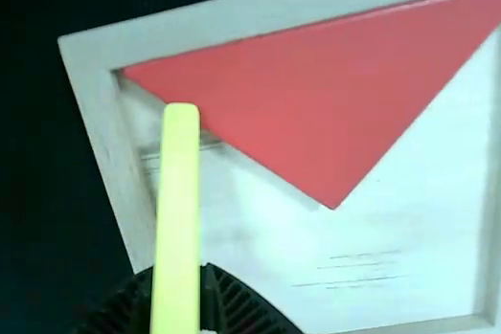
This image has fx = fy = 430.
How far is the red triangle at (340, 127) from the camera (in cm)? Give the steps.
Physical size ≈ 4.8 cm
Edge pixels: (316, 23), (354, 187)
Apparent size = √((354 − 316)² + (187 − 23)²) = 168 px
Depth = focal length × physical size ÷ apparent size = 430 × 4.8 ÷ 168 = 12.3 cm
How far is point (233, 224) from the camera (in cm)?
14.2
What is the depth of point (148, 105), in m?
0.124
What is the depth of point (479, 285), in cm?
15.5
